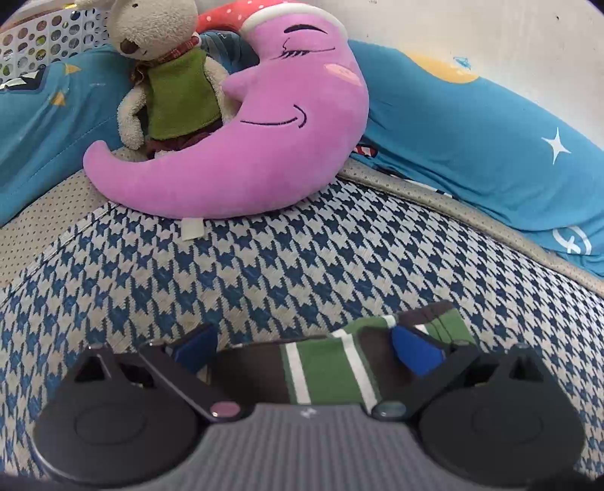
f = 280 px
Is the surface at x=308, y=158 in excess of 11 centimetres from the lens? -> yep
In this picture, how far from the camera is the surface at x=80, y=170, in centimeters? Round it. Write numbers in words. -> twenty-three centimetres
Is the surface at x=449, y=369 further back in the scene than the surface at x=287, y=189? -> nope
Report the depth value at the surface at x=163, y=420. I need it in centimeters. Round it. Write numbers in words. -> five centimetres
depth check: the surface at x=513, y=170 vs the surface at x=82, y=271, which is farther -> the surface at x=513, y=170
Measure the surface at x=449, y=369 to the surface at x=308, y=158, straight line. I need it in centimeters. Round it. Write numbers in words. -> nineteen centimetres
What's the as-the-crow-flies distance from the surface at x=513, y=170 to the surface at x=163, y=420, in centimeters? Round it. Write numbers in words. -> forty centimetres
